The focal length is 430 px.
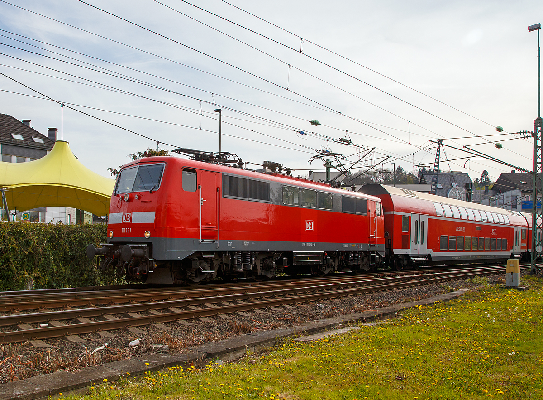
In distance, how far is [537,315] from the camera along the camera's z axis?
898 cm

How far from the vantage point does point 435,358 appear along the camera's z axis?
19.0ft

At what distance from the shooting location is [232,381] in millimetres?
4746

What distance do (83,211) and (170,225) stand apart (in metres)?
15.0

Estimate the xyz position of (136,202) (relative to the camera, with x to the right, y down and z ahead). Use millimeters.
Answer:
(-3552, 59, 11273)

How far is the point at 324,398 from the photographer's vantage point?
4.31 metres

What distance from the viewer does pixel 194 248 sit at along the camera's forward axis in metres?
11.3

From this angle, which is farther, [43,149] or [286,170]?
[43,149]

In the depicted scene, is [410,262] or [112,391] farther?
[410,262]

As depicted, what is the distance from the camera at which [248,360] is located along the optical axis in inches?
233

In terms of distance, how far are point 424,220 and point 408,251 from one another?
216 cm

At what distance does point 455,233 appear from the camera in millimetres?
24969

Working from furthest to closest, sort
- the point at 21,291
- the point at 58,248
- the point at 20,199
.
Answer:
the point at 20,199 → the point at 58,248 → the point at 21,291

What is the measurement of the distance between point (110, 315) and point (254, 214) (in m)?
6.24

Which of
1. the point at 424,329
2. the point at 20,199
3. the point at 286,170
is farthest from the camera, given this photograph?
the point at 20,199

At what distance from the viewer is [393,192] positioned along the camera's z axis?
21672mm

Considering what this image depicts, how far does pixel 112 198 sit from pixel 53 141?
43.8m

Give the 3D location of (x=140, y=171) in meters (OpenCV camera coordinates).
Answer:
(-3.55, -0.77, 11.59)

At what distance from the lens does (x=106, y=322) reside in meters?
6.91

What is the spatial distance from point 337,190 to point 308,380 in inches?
499

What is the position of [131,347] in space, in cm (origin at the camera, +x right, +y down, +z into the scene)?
(-205, 216, 628)

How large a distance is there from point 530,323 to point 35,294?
10.7 m

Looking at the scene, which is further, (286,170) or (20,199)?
(20,199)
